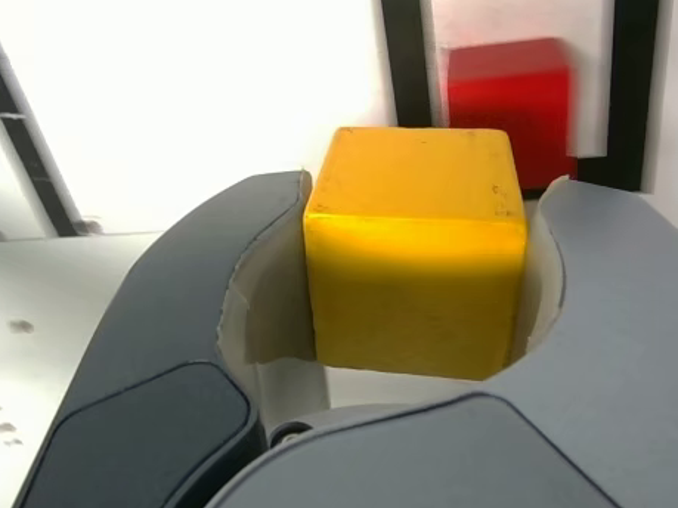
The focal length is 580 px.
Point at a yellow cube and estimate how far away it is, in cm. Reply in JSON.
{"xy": [415, 250], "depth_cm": 10.1}
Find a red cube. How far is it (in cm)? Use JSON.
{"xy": [508, 95], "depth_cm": 17.7}
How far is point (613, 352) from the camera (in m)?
0.067
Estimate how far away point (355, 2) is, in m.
0.215
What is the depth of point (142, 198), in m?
0.284
